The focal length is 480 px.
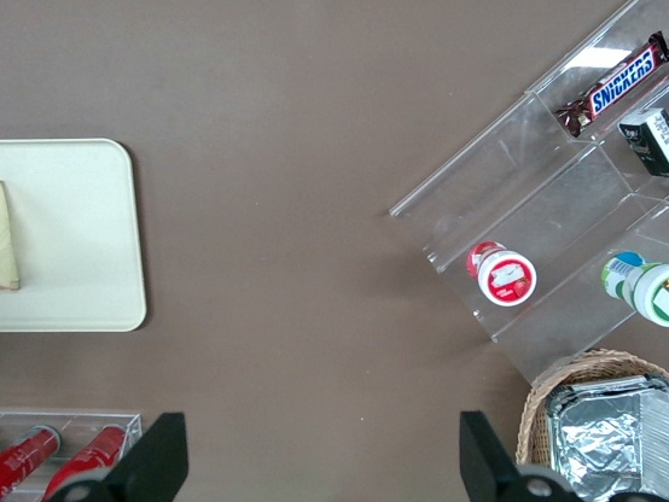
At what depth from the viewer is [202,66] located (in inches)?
23.30

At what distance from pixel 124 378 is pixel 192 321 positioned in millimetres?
134

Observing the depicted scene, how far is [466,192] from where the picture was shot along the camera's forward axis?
0.595m

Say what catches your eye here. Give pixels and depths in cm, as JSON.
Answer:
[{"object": "cream tray", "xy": [85, 232], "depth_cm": 64.7}]

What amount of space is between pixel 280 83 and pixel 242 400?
43.0 centimetres

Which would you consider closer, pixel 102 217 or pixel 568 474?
pixel 568 474

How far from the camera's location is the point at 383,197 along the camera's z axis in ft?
1.996

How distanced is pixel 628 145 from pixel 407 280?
0.315 metres

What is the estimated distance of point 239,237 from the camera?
0.632 meters

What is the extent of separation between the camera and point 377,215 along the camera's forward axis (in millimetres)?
614

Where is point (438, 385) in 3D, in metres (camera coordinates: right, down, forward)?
(0.144, 0.186, 0.656)

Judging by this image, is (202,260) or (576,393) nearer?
(576,393)

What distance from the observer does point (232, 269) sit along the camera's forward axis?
0.642 metres

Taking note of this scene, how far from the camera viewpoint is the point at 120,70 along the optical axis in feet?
1.974

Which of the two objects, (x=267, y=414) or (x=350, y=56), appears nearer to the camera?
(x=350, y=56)

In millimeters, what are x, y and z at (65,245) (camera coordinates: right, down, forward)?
(-354, -7, 653)

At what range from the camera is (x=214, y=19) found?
1.899 feet

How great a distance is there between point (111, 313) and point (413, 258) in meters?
0.413
